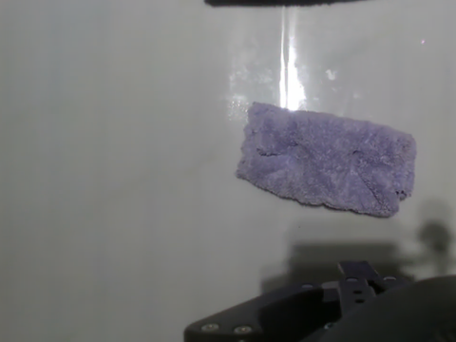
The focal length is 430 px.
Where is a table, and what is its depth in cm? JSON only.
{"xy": [86, 142], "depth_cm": 40.5}
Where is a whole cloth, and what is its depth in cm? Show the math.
Position in the image: (328, 159)
Edge pixels: (241, 147), (414, 175)
Span in pixels = √((414 − 241)² + (175 − 147)²) = 175 px
Physical span ≈ 15.4 cm
Distance = focal length × physical span / span in pixels = 430 × 15.4 / 175 = 37.8 cm
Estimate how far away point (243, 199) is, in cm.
40.1
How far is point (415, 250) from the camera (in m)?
0.398
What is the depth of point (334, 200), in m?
0.371
